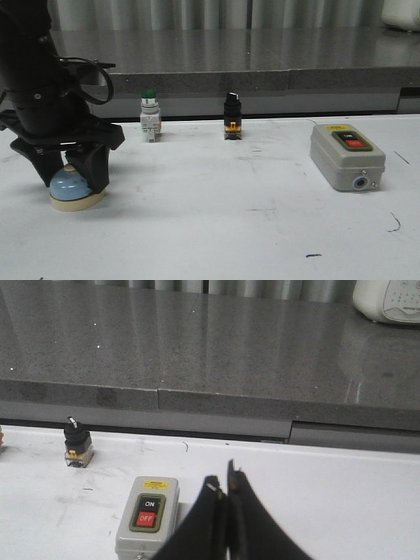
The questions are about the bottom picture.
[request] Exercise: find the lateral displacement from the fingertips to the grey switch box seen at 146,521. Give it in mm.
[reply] Probably 83 millimetres to the left.
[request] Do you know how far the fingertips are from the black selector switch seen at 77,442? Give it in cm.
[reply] 42.8 centimetres, roughly.
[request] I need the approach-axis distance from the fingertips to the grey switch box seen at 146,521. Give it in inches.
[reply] Approx. 8.2 inches.
